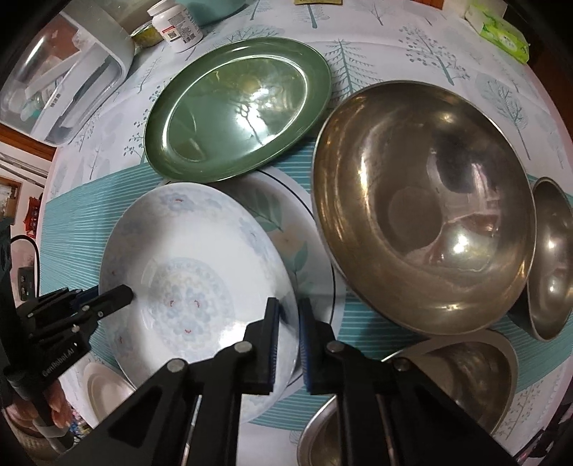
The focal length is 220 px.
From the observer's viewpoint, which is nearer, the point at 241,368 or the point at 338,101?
the point at 241,368

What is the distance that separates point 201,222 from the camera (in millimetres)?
144

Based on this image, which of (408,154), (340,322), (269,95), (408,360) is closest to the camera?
(408,360)

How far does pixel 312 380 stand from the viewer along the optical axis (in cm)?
6.5

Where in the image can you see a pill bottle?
[178, 24]

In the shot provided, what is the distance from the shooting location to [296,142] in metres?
0.151

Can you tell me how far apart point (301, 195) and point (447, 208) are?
0.095 m

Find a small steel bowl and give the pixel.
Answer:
(551,258)

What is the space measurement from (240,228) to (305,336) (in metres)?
0.077

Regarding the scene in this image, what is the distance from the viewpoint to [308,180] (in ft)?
0.481

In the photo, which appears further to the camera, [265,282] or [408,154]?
[265,282]

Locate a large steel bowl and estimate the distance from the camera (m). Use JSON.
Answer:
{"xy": [422, 201], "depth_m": 0.101}

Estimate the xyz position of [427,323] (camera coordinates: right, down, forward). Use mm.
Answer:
(56, 31, 71)

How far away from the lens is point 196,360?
0.149 meters

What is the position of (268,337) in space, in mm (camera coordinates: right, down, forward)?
(-8, 39, 88)

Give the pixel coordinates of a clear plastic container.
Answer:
(60,78)

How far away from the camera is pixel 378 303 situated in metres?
0.076

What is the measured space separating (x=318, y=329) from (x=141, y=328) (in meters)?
0.165

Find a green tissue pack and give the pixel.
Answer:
(504, 36)

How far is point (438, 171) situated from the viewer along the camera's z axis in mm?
92

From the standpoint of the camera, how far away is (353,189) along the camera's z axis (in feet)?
0.297

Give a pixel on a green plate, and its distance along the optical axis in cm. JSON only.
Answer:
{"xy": [240, 107], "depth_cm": 16.1}

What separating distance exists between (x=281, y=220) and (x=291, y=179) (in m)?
0.031
